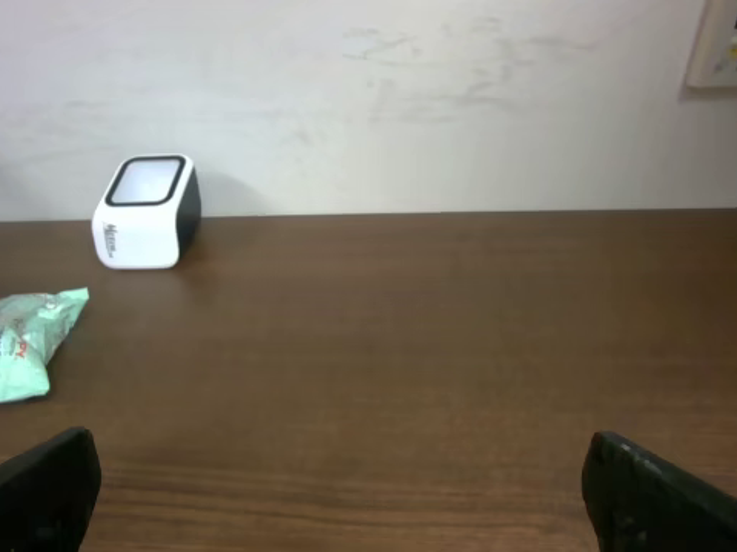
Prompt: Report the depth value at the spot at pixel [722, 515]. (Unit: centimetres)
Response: about 6.6 cm

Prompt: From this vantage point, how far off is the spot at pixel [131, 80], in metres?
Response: about 0.553 m

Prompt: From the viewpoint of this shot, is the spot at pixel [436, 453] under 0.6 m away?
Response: yep

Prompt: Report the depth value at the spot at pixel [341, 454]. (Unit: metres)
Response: about 0.306 m

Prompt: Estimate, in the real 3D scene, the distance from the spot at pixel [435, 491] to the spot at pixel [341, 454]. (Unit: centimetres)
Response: about 6.0 cm

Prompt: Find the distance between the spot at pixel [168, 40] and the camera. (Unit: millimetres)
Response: about 530 mm

